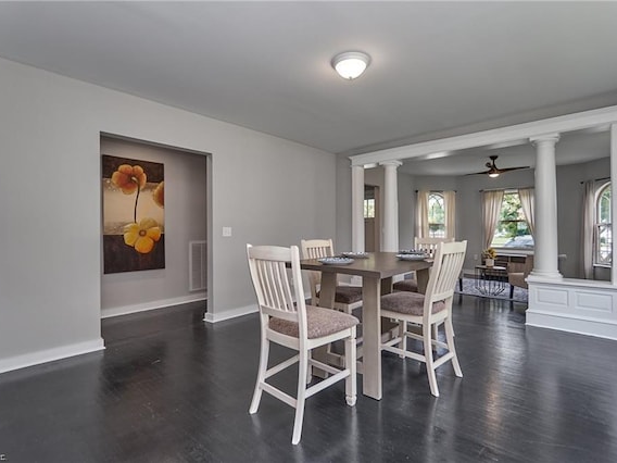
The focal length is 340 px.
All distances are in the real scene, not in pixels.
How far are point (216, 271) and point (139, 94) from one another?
7.01 ft

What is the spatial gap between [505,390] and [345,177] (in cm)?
423

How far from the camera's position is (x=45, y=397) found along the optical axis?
2.29m

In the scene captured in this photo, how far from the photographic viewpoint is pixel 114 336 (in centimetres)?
360

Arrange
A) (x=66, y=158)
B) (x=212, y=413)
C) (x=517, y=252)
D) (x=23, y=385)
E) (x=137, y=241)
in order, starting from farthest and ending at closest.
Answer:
1. (x=517, y=252)
2. (x=137, y=241)
3. (x=66, y=158)
4. (x=23, y=385)
5. (x=212, y=413)

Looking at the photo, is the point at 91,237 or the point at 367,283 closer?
the point at 367,283

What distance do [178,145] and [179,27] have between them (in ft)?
5.67

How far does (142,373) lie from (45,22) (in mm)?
2582

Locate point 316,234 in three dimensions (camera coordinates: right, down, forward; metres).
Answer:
(0.14, 0.05, 5.63)

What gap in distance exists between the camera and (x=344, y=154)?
19.4ft

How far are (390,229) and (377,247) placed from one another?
2187 millimetres

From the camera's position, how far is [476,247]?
8.34 metres

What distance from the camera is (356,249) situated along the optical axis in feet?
18.4

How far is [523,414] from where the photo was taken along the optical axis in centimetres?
199

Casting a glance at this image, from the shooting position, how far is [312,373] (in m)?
2.61

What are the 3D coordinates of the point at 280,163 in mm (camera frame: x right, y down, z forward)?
(-415, -1023, 5062)

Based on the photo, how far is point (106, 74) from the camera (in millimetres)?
3001

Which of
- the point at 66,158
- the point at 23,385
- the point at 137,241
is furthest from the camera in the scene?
the point at 137,241

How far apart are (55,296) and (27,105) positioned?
1631 millimetres

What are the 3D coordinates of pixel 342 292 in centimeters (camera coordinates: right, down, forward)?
(30, 54, 296)

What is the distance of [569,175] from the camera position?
698cm

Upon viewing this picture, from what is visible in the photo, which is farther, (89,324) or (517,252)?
(517,252)

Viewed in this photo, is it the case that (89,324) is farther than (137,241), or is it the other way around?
(137,241)
